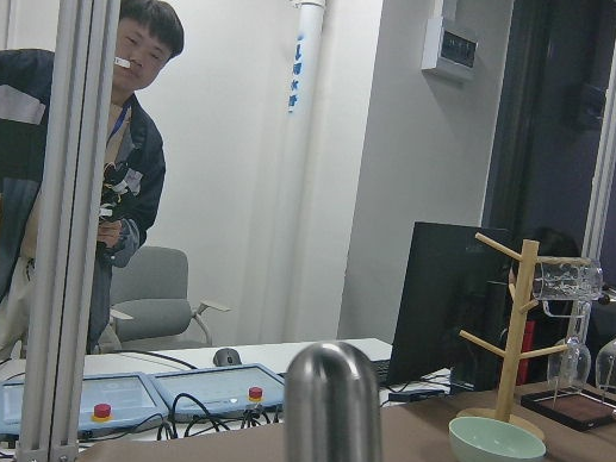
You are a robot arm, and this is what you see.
what is distance of the point at (172, 307) to the camera
In centimetres, please. Number only.
266
Determine the distance from the point at (230, 222) to the point at (172, 307). In centimetres, please. Number only.
58
Which of these two is further from the camera: the point at (369, 250), the point at (97, 414)?
point at (369, 250)
